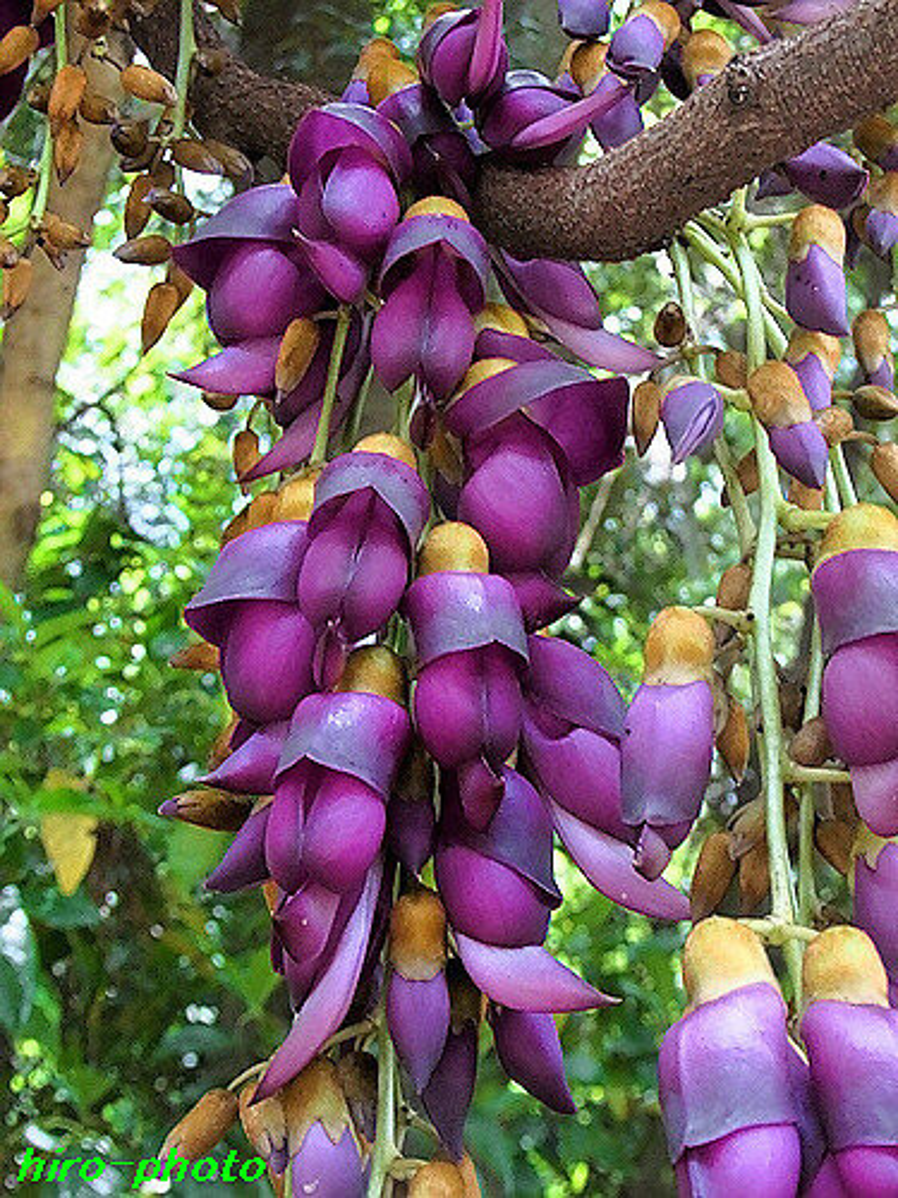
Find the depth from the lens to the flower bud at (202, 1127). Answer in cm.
52.8 cm
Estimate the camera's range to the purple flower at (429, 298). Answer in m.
0.534 m
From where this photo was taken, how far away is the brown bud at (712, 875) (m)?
0.502 m
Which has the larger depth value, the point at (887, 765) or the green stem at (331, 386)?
The green stem at (331, 386)
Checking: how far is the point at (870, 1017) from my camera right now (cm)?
42.1 cm
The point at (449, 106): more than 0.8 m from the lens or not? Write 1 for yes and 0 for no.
0
